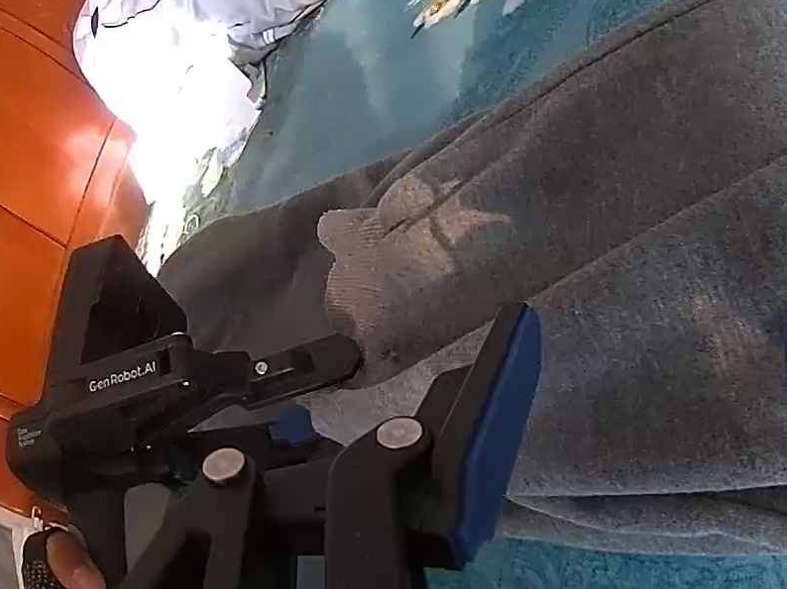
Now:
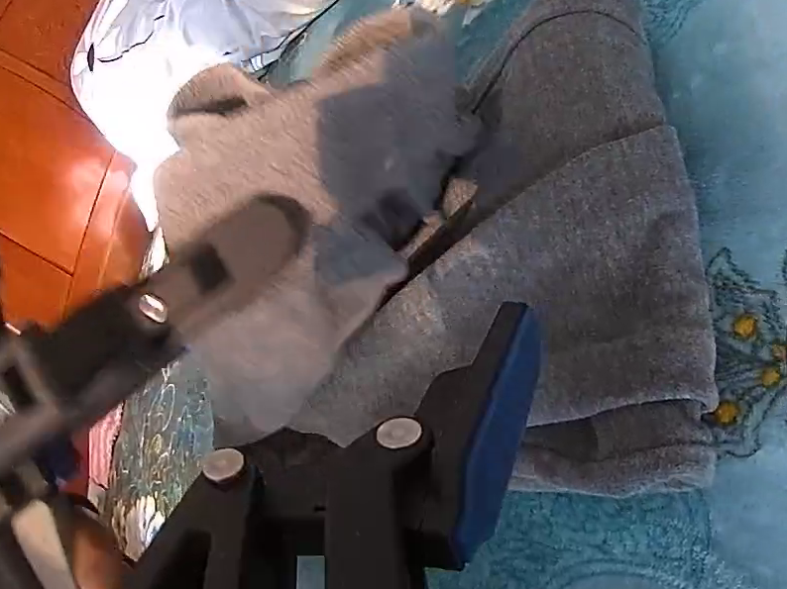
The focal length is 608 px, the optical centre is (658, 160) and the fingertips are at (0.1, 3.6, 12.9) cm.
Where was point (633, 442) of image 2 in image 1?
[742, 516]
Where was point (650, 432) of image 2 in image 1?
[769, 507]
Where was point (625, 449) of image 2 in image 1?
[730, 523]
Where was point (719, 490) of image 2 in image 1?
out of view
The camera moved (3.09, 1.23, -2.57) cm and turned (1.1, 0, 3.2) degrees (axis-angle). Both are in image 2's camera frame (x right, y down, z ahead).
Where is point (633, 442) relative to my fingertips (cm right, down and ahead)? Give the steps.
Same point in image 1: (742, 516)
Lens distortion: too large to triangulate
Depth by eye ≈ 14.5 cm
Right of the camera ≈ -0.6 cm
Down from the camera ≈ 7.3 cm
From the fingertips = (right, down, depth) - fingertips = (-0.6, 7.3, 14.5) - (0.1, 3.6, 12.9) = (-0.7, 3.7, 1.6) cm
Is that point where the fingertips would close? no
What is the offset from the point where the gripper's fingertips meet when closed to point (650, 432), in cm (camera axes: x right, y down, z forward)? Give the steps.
Same point in image 1: (769, 507)
Lens distortion: too large to triangulate
Depth by eye ≈ 14.5 cm
Right of the camera ≈ -0.2 cm
Down from the camera ≈ 7.0 cm
From the fingertips = (right, down, depth) - fingertips = (-0.2, 7.0, 14.5) - (0.1, 3.6, 12.9) = (-0.3, 3.4, 1.6) cm
Is that point where the fingertips would close? no
